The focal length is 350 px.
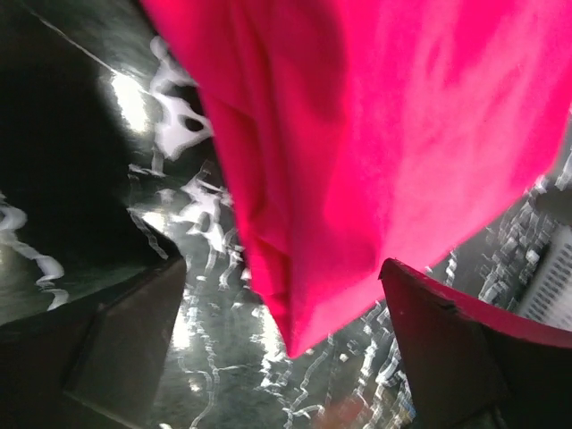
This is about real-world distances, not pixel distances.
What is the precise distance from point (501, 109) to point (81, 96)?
0.175 metres

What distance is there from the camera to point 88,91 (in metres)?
0.105

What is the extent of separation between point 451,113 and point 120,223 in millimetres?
142

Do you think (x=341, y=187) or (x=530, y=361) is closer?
(x=530, y=361)

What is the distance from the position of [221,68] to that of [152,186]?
5.0 cm

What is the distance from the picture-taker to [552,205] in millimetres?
272

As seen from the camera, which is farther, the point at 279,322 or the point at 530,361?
the point at 279,322

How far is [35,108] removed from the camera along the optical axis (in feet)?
0.327

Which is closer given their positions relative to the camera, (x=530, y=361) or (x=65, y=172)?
(x=530, y=361)

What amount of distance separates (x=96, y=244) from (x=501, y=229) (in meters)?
0.356

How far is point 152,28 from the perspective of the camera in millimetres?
106

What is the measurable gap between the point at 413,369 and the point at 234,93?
0.109m

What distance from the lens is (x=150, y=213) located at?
13.4cm

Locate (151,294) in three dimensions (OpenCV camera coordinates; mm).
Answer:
(-43, 24, 111)

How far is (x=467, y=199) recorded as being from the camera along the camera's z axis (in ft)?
0.621

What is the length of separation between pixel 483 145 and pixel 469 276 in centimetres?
22.9

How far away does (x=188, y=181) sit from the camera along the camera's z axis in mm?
137

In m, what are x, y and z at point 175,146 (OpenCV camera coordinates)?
(-0.041, -0.026, 0.127)

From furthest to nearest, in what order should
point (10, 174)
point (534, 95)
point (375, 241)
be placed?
point (534, 95) > point (375, 241) > point (10, 174)

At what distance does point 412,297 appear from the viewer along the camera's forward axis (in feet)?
0.373

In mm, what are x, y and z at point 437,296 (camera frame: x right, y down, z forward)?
(43, 23, 100)

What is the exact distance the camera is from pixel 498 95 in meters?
0.157

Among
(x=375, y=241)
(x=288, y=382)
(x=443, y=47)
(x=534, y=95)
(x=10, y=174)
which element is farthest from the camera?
(x=288, y=382)
